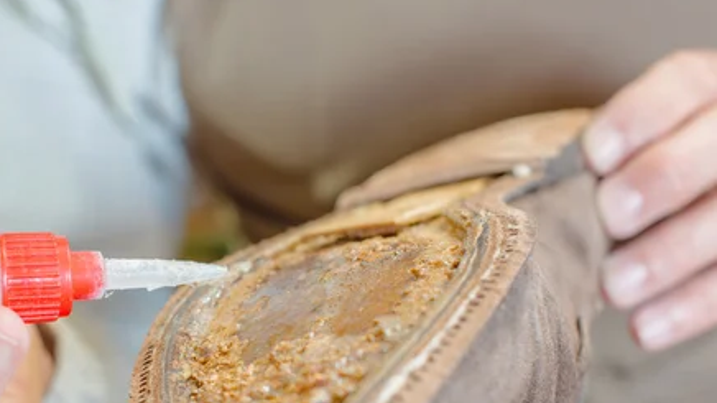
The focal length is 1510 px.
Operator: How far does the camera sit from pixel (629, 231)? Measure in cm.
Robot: 53.7 cm
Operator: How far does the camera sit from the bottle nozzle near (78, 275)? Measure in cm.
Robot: 44.2 cm
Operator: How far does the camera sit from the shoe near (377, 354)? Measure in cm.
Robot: 37.8 cm
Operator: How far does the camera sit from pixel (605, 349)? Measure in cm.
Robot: 64.6 cm
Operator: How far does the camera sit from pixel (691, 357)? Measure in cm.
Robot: 63.4 cm
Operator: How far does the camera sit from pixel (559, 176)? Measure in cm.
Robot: 52.3 cm
